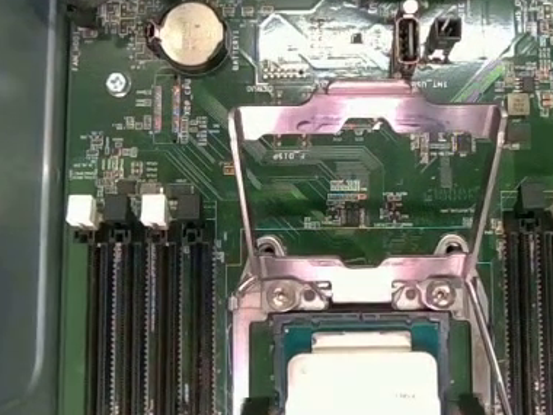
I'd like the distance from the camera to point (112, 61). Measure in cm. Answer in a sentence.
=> It's roughly 18.4 centimeters from the lens.
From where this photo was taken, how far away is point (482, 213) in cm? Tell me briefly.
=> Roughly 16.8 centimeters from the viewpoint.
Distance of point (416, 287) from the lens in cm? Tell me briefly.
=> 16.7 centimeters from the camera.
